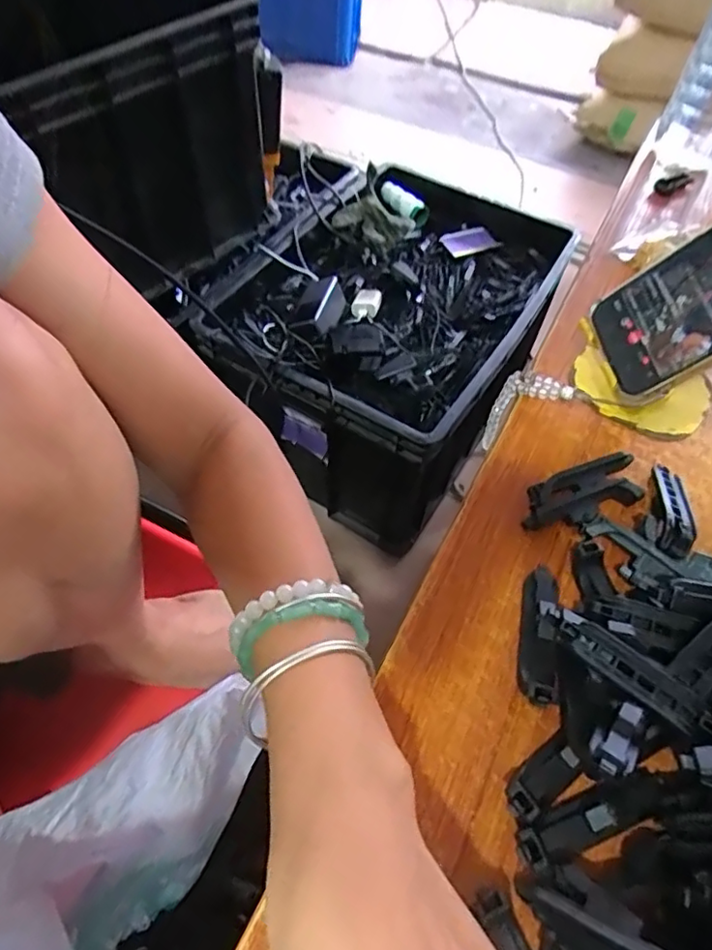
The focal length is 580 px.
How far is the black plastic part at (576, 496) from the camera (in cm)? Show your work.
Edges: (522, 526), (639, 486)
Real size ≈ 7.2 cm
Apparent size = √((639 - 522)² + (526 - 486)²) = 124 px
Distance = focal length · real size / apparent size = 580 · 7.2 / 124 = 33.7 cm
